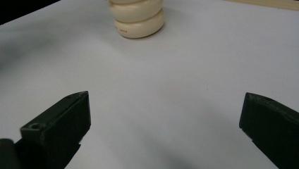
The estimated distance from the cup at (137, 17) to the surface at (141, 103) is 6 in.
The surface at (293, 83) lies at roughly 7 in from the camera.
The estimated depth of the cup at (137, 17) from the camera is 10 in.
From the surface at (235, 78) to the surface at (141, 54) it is 6 in.
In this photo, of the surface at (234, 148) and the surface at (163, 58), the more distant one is the surface at (163, 58).
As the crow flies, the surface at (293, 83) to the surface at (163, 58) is 7 in.
